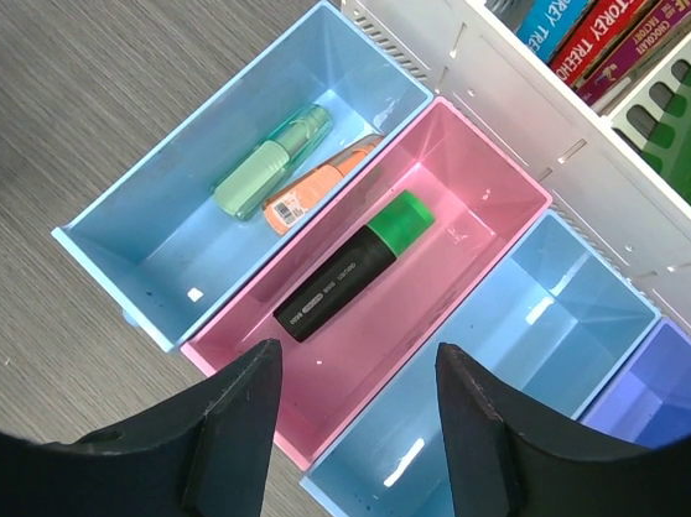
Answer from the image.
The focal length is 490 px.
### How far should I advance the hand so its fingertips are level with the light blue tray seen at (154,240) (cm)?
The light blue tray seen at (154,240): 11.4 centimetres.

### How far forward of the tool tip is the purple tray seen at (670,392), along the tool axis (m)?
Something like 0.052 metres.

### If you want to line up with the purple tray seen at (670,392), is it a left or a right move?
Right, judging by the image.

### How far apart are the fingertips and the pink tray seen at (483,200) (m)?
Looks like 0.159 metres.

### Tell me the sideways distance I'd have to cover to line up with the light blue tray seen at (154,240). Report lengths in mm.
116 millimetres left to line up with the light blue tray seen at (154,240).

